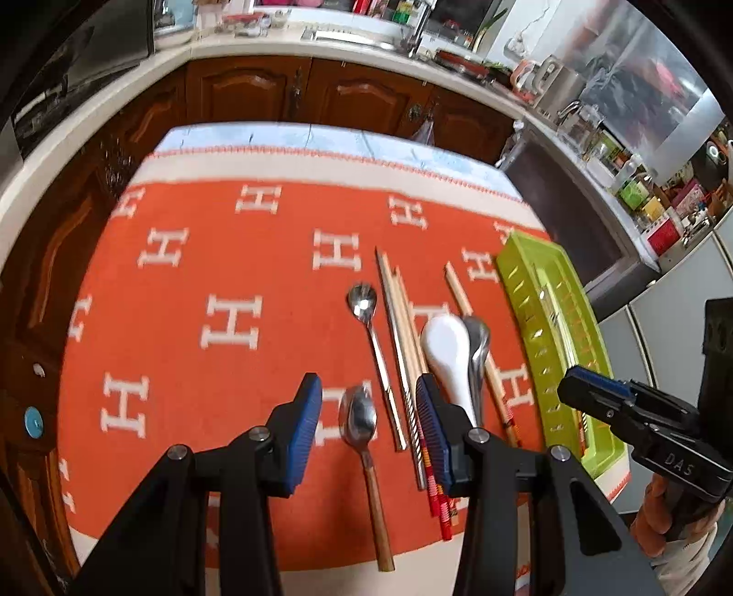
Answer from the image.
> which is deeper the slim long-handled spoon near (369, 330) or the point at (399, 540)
slim long-handled spoon near (369, 330)
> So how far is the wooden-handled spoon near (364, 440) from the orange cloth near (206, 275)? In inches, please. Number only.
7.4
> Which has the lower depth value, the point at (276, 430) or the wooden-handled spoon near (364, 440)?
point at (276, 430)
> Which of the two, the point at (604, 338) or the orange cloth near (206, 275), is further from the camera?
point at (604, 338)
